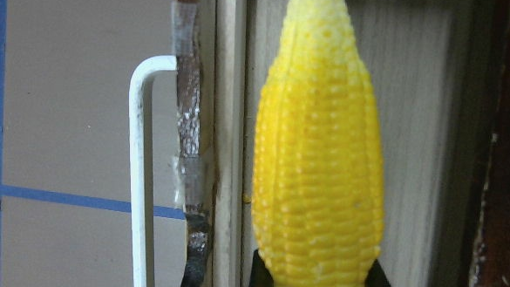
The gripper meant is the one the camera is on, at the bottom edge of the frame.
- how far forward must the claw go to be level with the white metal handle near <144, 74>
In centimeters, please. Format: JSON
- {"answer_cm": 4.7}
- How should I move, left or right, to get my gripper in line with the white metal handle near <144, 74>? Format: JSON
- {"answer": "left"}
